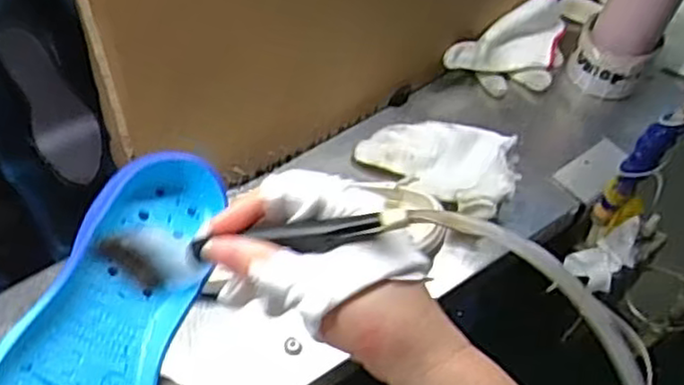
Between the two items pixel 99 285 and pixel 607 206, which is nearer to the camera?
pixel 99 285

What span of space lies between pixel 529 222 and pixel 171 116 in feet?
1.233

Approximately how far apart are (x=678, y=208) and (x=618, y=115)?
0.905 ft

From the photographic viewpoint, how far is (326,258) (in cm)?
32.8

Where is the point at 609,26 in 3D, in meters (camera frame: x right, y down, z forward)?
(0.283, -0.177, 0.816)

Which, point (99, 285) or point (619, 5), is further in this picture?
point (619, 5)

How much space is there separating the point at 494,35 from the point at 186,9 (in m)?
0.417

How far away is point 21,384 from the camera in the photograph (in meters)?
0.319

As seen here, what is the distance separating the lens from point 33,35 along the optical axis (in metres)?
0.852

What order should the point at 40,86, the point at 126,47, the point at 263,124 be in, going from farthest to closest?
1. the point at 40,86
2. the point at 263,124
3. the point at 126,47

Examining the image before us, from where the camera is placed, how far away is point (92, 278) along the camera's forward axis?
354mm

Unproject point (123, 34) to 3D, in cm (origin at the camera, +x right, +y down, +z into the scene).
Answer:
(-16.3, -11.8, 51.4)

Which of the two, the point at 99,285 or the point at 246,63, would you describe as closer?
the point at 99,285

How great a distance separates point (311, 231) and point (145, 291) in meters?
0.107

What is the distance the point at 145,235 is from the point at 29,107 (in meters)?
0.495

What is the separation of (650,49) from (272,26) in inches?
17.01

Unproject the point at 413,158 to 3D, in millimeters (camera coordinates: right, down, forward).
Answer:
(72, -34, 745)

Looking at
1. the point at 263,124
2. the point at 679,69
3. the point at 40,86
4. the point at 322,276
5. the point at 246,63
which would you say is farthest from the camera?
the point at 679,69

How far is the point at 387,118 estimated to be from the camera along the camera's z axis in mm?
811

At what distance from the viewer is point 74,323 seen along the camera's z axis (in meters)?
0.343

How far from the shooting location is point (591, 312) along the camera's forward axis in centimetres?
31.0

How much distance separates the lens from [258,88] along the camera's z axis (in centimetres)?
67.1

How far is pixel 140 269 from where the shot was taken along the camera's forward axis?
362 millimetres
